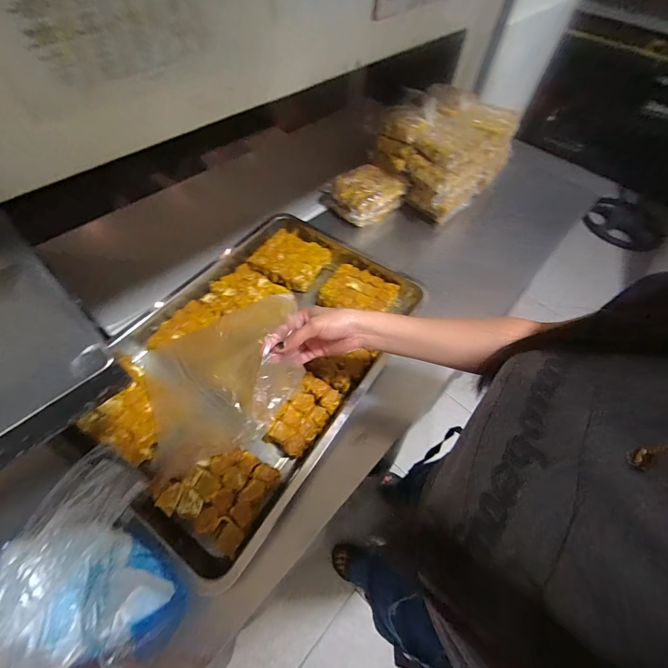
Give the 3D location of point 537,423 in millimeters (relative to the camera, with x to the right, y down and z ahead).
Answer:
(136, 59, 225)

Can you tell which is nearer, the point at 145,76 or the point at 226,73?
the point at 145,76

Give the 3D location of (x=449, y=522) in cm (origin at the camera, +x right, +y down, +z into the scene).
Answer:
(7.5, 12.1, 21.7)

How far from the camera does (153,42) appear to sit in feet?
1.37

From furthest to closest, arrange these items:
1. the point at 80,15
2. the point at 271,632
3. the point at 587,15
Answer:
the point at 587,15
the point at 271,632
the point at 80,15

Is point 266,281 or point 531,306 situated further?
point 531,306

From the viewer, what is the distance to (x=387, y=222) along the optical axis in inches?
32.46

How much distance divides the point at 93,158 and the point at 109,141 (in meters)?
0.03

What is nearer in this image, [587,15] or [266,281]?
[266,281]

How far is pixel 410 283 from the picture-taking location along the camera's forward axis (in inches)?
26.03

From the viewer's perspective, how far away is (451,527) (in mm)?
214

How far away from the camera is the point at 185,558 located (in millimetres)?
394

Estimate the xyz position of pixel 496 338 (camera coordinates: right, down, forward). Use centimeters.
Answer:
(19.6, 0.5, 40.5)

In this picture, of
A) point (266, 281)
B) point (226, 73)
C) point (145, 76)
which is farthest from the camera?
point (266, 281)

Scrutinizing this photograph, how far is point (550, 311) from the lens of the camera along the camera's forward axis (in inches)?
68.70

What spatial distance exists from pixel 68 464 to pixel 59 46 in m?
0.50

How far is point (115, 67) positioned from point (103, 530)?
55.7 cm

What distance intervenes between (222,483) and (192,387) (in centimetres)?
13.5

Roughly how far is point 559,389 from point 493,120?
0.82 metres

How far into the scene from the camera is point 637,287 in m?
0.30

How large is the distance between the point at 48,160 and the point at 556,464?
0.62 m

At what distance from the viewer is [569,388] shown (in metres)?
0.22

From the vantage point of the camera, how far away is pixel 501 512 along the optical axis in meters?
0.20
